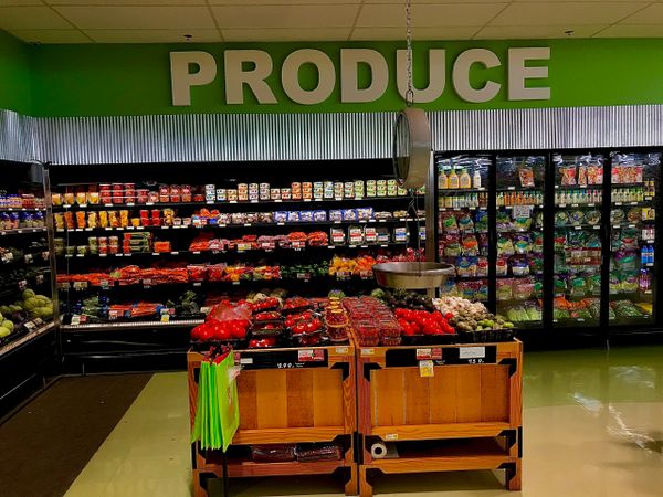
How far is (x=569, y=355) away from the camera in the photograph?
6.50 meters

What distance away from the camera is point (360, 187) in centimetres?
635

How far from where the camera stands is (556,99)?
677cm

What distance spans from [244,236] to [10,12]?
3.13m

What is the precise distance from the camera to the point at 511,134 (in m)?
6.34

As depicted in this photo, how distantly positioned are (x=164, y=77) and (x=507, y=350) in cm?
494

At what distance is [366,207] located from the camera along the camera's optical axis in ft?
21.9

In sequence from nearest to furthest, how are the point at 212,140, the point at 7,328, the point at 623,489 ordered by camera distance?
1. the point at 623,489
2. the point at 7,328
3. the point at 212,140

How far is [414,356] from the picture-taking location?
11.6 feet

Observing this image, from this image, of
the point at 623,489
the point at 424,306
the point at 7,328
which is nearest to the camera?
the point at 623,489

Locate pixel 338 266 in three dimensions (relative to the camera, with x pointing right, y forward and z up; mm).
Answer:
(81, 6301, -207)

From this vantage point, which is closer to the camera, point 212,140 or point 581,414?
point 581,414

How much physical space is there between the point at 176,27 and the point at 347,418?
4400mm

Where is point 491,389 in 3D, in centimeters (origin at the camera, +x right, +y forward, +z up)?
(105, 365, -93)

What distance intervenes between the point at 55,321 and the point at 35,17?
3.12 meters

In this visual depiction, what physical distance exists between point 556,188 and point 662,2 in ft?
7.10

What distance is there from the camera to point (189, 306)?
6238 mm

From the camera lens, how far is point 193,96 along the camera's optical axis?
6.46 meters

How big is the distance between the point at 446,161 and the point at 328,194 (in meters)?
1.50

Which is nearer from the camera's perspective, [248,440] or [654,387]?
[248,440]

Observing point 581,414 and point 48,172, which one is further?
point 48,172

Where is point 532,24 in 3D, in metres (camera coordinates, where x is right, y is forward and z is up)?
(2.20, 6.10, 2.46)

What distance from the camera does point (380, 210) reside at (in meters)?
6.73
